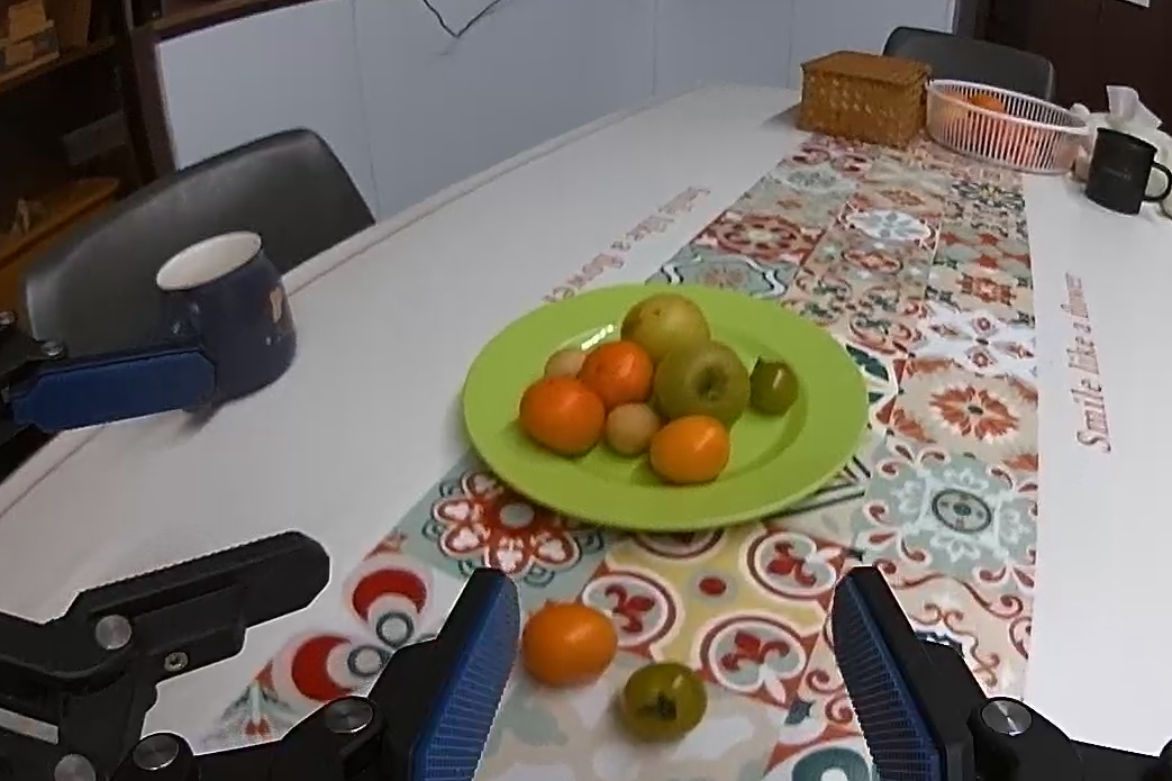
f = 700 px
1. will need to grip the green apple near <699, 379>, how wide is it
Answer in meters. Leave out the unit.
0.047
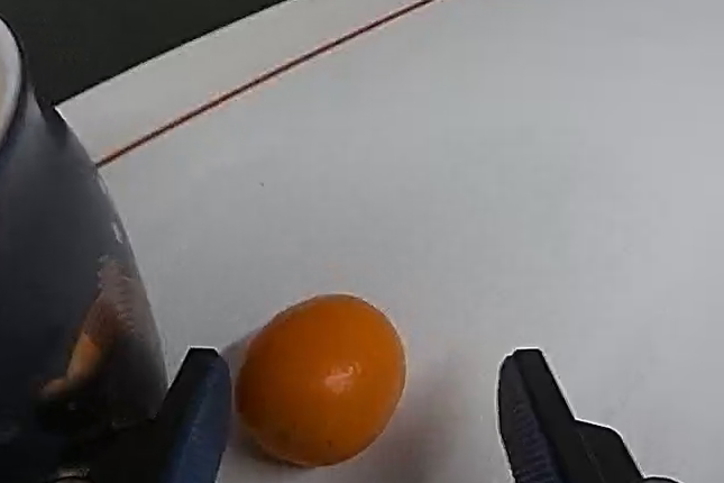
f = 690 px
2. will need to grip the small orange near <318, 388>, how wide is it
Answer in meters. Leave out the unit.
0.034
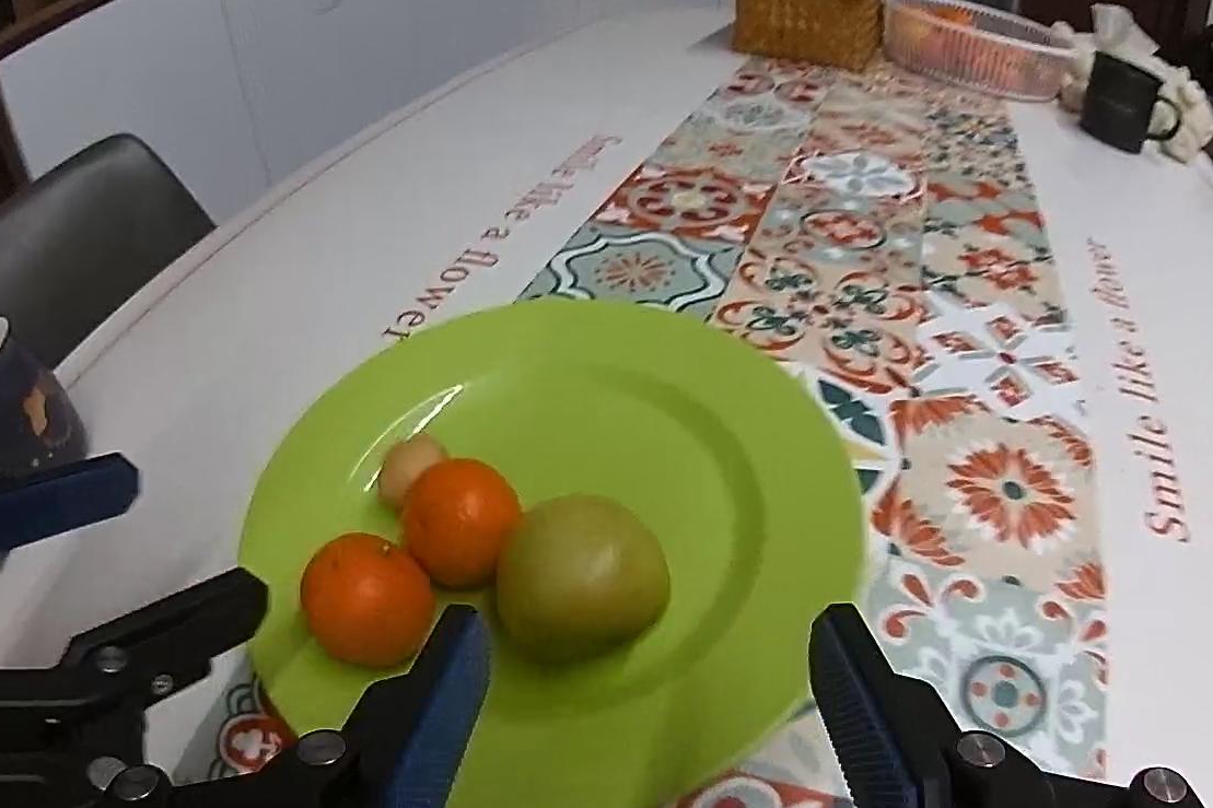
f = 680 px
3. will need to grip the big green round fruit near <582, 578>, how wide is it
Answer in meters. Leave out the unit.
0.050
